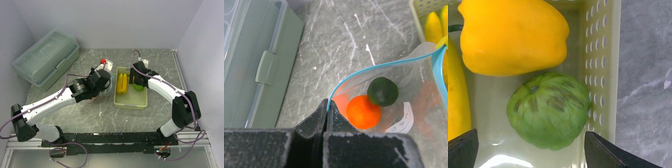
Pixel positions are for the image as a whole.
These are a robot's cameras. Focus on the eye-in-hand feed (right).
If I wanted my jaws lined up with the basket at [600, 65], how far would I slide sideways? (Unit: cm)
5.4 cm right.
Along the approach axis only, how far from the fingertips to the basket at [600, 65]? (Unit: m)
0.053 m.
